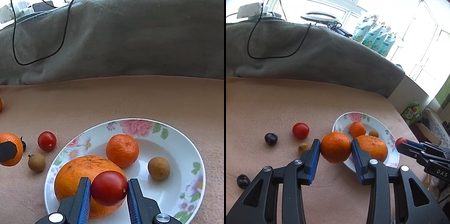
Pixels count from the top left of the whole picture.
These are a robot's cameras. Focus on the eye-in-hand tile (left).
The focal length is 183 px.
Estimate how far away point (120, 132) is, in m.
0.25
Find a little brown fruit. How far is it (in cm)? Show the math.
Location: (159, 168)
Edges: (159, 156), (159, 180)
Apparent span = 180 − 156 = 24 px
Physical span ≈ 2.7 cm
Distance from the camera = focal length × physical span ÷ apparent span = 183 × 2.7 ÷ 24 = 20.6 cm
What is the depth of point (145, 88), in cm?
34.4
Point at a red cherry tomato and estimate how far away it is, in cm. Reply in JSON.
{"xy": [109, 188], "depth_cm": 11.1}
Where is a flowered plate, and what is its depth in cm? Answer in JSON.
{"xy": [191, 202], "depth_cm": 15.2}
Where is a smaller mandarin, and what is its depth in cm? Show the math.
Location: (122, 150)
Edges: (109, 140), (136, 160)
Apparent span = √((136 − 109)² + (160 − 140)²) = 34 px
Physical span ≈ 4.1 cm
Distance from the camera = focal length × physical span ÷ apparent span = 183 × 4.1 ÷ 34 = 22.1 cm
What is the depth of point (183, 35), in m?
0.27
